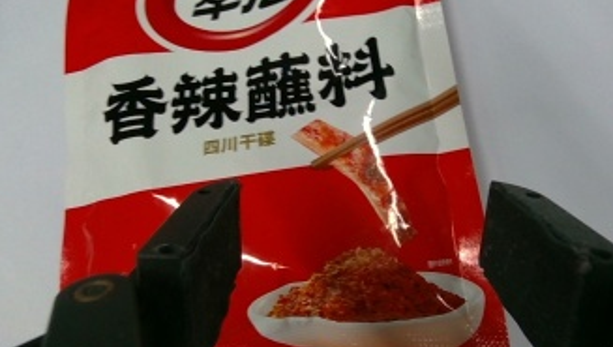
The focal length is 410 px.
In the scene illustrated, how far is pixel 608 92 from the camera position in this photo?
5.71 inches

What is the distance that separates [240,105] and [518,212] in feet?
0.343

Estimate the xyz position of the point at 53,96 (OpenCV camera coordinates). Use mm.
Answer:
(-110, -33, 180)

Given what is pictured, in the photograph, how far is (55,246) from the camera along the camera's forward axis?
0.165 meters

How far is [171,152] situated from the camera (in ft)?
0.495

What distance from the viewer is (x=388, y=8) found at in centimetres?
15.3

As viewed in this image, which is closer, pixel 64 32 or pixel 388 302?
pixel 388 302

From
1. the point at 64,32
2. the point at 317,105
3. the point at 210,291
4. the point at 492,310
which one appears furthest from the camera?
the point at 64,32

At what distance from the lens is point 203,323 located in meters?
0.072

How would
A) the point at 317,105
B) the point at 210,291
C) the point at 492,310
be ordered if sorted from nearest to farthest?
the point at 210,291
the point at 492,310
the point at 317,105

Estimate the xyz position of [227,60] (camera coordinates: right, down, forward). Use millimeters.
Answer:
(-31, -44, 162)

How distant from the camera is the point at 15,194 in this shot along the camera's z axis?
173mm

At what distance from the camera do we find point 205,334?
0.237 feet

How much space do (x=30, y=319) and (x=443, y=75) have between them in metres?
0.181

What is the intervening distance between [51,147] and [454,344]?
0.571 ft

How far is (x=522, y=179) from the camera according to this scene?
0.470 ft

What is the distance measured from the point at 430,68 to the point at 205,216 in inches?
4.06

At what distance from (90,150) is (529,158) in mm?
166

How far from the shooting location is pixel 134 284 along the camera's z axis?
67 millimetres

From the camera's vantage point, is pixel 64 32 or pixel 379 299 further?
pixel 64 32

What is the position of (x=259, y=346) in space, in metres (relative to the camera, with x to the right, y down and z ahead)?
(-0.016, 0.059, 0.140)

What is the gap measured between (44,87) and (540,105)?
20.5 centimetres

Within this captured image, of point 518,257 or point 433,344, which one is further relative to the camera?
point 433,344
